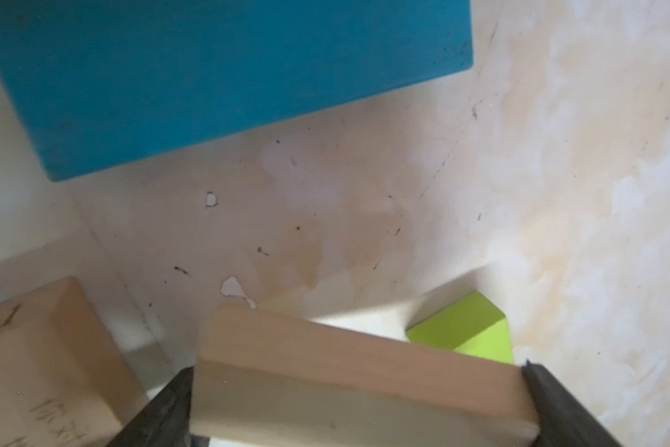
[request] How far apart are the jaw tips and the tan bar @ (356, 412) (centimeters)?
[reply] roughly 2 centimeters
